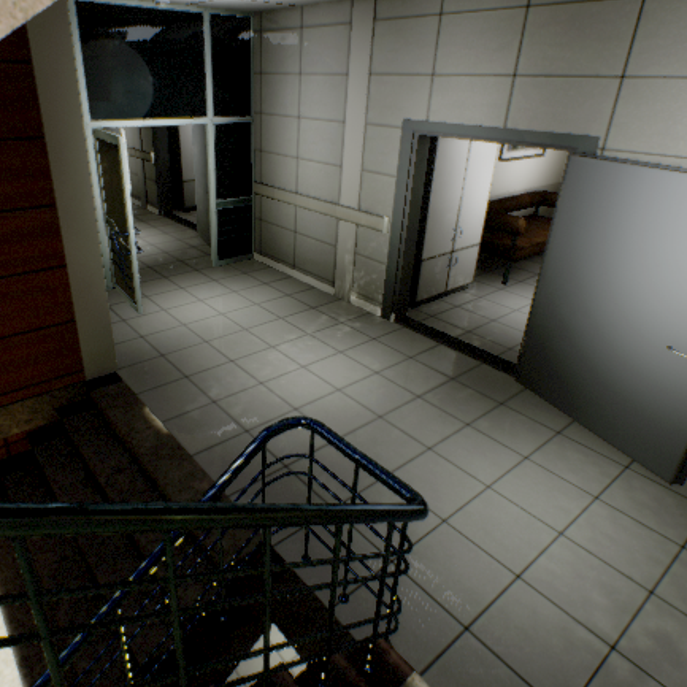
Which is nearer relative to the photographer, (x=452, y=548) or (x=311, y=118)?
(x=452, y=548)

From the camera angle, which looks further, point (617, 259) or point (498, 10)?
point (498, 10)

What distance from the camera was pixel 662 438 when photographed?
153 inches

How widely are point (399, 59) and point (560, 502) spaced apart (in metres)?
4.15

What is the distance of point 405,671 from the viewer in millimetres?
2378

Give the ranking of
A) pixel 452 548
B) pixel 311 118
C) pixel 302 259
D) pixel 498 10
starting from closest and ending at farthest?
pixel 452 548 → pixel 498 10 → pixel 311 118 → pixel 302 259

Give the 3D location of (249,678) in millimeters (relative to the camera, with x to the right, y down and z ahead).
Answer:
(-312, 1070, 1667)

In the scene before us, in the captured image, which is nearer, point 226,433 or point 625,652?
point 625,652

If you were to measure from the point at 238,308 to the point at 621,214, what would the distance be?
3.95 m

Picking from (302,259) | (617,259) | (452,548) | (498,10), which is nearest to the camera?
(452,548)

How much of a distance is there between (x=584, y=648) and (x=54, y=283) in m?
4.24

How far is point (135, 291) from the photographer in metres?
5.55

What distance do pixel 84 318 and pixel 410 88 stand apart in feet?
12.4

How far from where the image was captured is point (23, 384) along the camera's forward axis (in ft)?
13.3

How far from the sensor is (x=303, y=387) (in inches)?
182

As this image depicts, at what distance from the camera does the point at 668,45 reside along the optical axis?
3530 mm

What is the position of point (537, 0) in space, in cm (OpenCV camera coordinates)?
(146, -264, 397)

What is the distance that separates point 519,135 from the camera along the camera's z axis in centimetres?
434

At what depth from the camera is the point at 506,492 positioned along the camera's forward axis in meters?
3.71

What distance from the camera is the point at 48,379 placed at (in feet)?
13.7

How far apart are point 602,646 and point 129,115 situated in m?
6.32

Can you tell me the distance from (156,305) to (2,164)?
108 inches

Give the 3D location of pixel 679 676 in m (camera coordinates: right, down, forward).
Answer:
(1.57, 1.57, 2.72)
